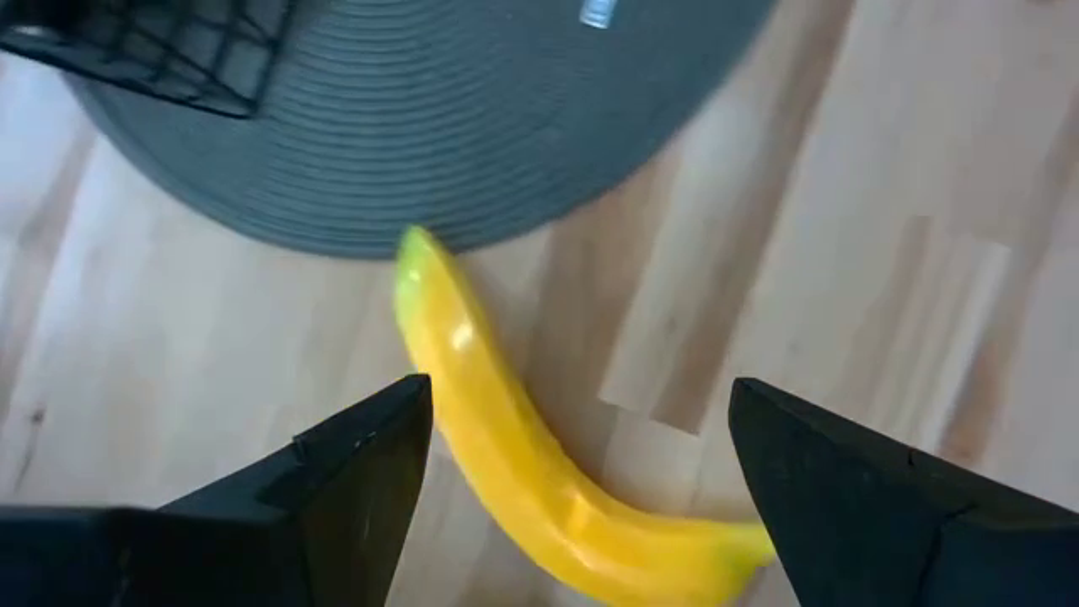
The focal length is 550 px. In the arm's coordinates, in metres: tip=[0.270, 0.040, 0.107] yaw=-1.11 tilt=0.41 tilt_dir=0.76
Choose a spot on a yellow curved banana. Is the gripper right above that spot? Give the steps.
Yellow curved banana: pixel (634, 557)
Where the gripper would land: (605, 366)
Offset right in the picture ≈ 0.011 m
Offset up in the picture ≈ -0.068 m
Picture right, in the arm's axes = (cos(yaw), sin(yaw)) = (cos(-1.11), sin(-1.11)) = (0.445, -0.896)
Picture up, in the arm's axes = (-sin(yaw), cos(yaw)) = (0.896, 0.445)
Move = offset right × picture right + offset up × picture up = 0.011 × (0.445, -0.896) + (-0.068) × (0.896, 0.445) = (-0.056, -0.040) m
Target = tip + move = (0.270, 0.040) + (-0.056, -0.040) = (0.214, 0.000) m
Length of the move = √((-0.056)² + (-0.040)²) = 0.069 m
Lined up (within 0.02 m)? 0.069 ≥ 0.02, so no
